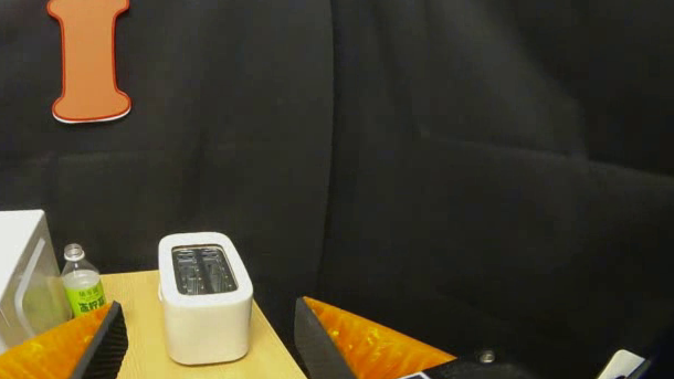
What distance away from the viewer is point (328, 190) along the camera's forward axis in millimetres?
938

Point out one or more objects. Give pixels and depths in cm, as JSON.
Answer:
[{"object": "bottle", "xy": [82, 283], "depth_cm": 41.1}, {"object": "white toaster", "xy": [206, 296], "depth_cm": 42.9}]

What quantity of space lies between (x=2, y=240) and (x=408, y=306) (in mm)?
844

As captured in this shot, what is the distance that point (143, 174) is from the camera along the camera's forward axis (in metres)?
0.667

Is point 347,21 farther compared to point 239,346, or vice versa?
point 347,21

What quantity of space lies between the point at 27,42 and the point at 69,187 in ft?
1.207

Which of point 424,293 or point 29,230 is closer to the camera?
point 29,230

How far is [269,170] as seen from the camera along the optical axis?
2.683 ft

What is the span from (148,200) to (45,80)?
37.9 cm

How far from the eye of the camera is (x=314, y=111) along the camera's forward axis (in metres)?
0.829

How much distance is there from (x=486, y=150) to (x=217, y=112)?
0.581 metres

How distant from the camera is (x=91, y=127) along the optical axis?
56.5 cm

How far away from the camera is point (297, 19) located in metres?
0.735

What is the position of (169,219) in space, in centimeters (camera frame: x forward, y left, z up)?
(73.8, 37.8, -8.5)

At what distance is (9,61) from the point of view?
0.406 meters

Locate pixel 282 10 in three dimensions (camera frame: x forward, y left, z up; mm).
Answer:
(710, 97, 465)

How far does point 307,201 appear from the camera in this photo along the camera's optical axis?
900 millimetres

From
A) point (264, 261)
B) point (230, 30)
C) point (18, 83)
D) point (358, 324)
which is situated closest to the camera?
point (358, 324)
